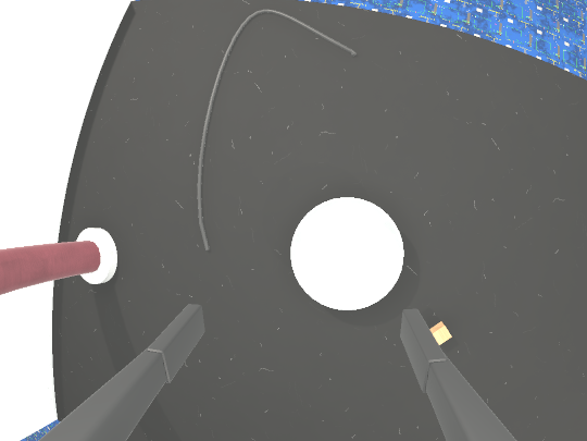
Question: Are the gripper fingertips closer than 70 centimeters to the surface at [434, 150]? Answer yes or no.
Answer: yes

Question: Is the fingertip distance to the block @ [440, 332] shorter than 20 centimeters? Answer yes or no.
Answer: no

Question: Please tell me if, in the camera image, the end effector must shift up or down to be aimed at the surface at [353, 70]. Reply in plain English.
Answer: Up, in its own frame.

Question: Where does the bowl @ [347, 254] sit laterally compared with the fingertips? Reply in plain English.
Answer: 3.6 centimeters to the right, more or less.

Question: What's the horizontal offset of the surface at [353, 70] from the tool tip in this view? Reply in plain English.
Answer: About 4.6 centimeters to the right.

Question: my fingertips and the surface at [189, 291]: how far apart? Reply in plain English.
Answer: 35.9 centimeters away.

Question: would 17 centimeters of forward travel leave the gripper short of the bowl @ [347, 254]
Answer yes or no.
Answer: yes

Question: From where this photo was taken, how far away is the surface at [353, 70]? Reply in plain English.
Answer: Around 41.3 centimeters.

